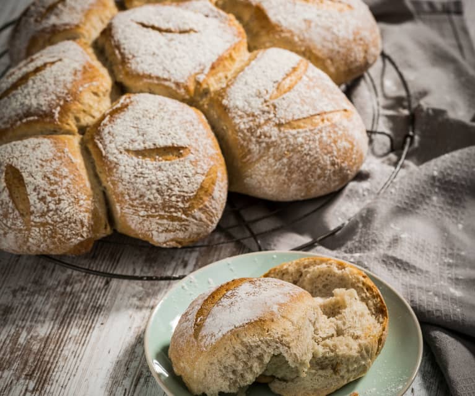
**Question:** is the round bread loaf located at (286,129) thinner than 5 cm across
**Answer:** No.

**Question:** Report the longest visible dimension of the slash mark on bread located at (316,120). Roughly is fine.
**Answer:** 4 cm.

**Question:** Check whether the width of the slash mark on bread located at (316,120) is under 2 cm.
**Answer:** Yes.

